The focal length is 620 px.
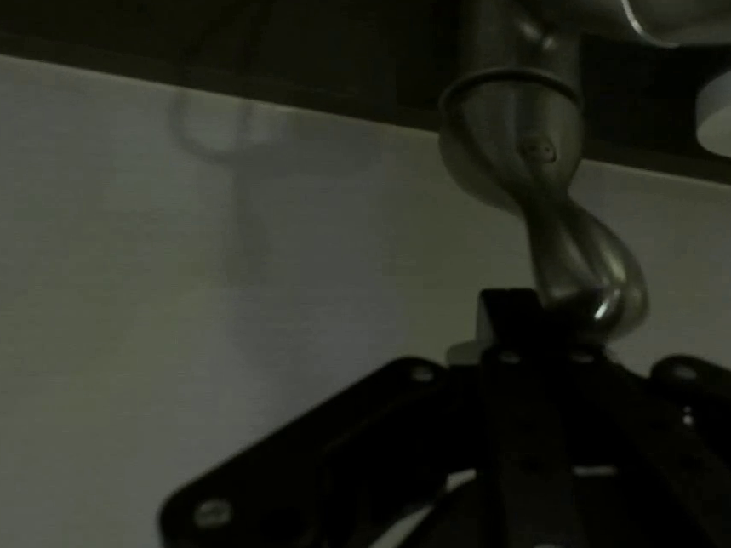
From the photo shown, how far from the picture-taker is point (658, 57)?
10.34 inches

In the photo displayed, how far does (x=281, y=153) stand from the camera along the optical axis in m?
0.32

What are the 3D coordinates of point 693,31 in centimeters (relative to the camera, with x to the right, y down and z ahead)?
(6.7, -5.0, 12.4)

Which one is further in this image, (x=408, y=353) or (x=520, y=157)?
(x=408, y=353)

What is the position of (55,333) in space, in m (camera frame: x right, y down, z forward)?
(-0.143, 0.027, 0.298)

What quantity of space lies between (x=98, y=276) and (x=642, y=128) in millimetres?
273

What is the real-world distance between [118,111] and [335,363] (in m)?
0.17

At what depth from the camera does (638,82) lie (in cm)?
27.5

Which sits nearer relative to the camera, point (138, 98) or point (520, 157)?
point (520, 157)

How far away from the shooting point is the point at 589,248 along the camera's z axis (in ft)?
0.47

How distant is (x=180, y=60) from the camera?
12.35 inches

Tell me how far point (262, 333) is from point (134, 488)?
0.09 m

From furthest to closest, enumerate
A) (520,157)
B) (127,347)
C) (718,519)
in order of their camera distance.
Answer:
(127,347), (520,157), (718,519)

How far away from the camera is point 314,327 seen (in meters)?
0.31

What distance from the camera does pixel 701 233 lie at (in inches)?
13.29

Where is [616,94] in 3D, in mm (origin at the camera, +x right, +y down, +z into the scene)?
(116, -84, 283)

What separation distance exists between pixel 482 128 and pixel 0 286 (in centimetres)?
23.4

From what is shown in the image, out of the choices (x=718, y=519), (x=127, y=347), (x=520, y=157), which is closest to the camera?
(x=718, y=519)

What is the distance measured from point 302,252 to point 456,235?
0.08 m

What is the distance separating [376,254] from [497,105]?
0.13m

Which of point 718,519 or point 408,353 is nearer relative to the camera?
point 718,519

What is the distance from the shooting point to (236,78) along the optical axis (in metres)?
0.32

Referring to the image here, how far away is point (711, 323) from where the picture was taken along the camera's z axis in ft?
1.10
